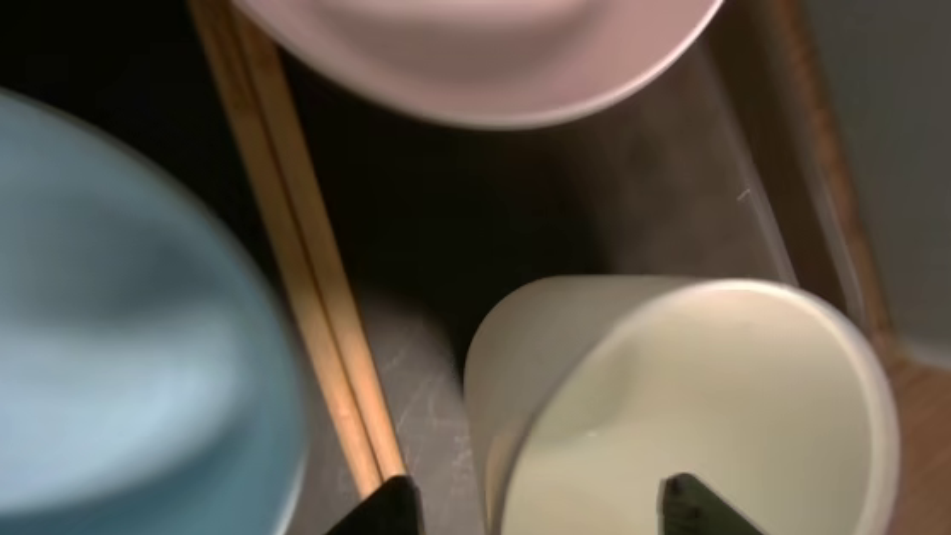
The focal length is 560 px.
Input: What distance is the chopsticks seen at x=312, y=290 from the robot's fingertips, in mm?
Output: 85 mm from the fingertips.
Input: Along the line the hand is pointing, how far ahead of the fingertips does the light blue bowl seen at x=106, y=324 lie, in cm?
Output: Around 4.7 cm to go.
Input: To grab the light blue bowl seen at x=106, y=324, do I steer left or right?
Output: Hmm, left.
